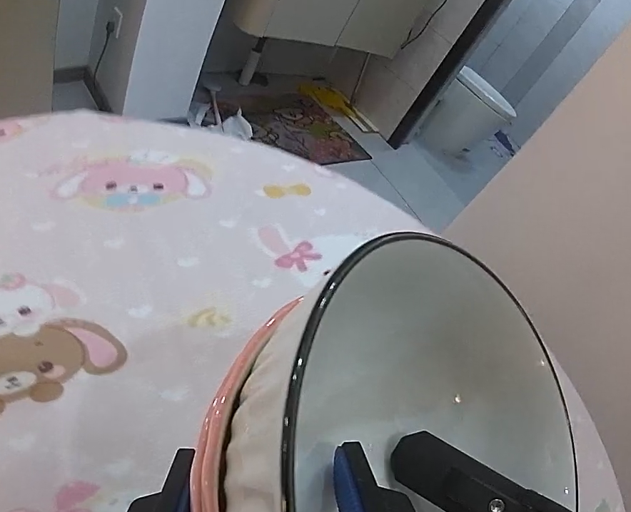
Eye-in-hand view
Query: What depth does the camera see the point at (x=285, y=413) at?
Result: The z-distance from the camera to the point at (x=285, y=413) is 78 millimeters.
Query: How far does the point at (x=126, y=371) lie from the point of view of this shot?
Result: The camera depth at the point at (x=126, y=371) is 165 millimeters.
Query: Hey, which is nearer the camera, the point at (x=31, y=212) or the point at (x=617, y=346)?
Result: Checking the point at (x=31, y=212) against the point at (x=617, y=346), the one with less depth is the point at (x=31, y=212).
